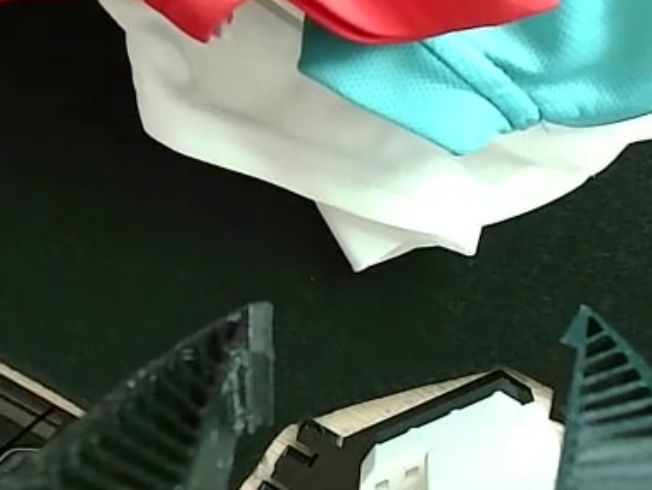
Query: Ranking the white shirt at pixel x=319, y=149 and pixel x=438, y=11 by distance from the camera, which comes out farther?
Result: white shirt at pixel x=319, y=149
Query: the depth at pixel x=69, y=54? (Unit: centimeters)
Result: 23.0
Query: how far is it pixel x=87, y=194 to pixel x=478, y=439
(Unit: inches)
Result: 5.4
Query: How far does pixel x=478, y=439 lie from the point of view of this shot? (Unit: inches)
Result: 8.8
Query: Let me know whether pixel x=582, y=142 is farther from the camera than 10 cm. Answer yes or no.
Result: Yes.
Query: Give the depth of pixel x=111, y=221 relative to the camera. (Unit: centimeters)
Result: 24.2
